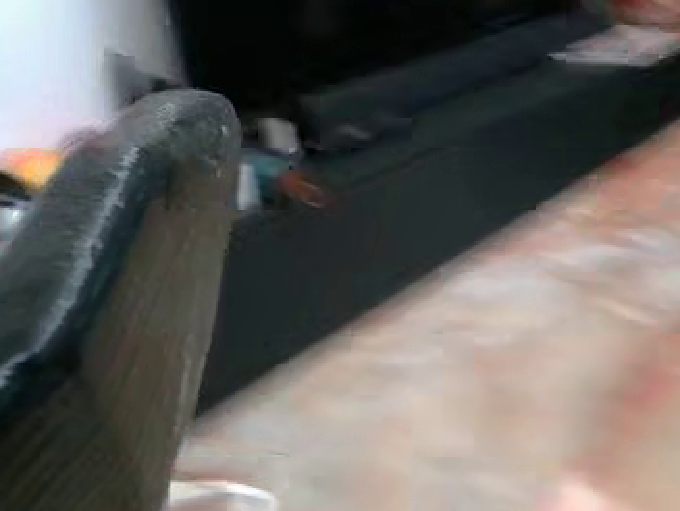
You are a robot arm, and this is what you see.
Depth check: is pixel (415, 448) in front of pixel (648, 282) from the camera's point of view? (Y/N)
Y
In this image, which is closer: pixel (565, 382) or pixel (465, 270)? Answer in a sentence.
Between pixel (565, 382) and pixel (465, 270), the lens is nearest to pixel (565, 382).
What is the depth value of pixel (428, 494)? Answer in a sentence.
From the look of it, pixel (428, 494) is 0.290 m from the camera.
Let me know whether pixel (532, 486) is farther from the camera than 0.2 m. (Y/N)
Y
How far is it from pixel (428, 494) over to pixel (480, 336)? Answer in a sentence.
The distance from pixel (428, 494) to pixel (480, 336) is 0.107 m.
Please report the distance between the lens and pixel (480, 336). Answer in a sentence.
Along the camera's viewing axis, pixel (480, 336) is 0.380 m out.
